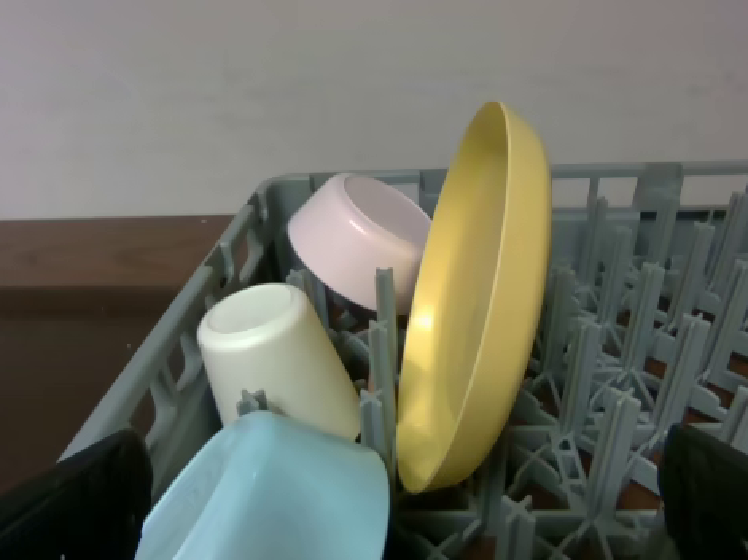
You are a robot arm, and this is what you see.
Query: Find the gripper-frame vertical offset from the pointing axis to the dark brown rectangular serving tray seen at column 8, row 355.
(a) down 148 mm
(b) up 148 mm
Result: a
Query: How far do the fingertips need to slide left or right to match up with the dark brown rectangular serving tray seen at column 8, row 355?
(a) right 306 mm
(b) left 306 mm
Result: b
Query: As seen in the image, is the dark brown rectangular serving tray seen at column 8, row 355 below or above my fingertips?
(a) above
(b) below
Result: a
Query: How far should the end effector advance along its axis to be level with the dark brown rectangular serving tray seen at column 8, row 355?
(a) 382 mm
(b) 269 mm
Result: b
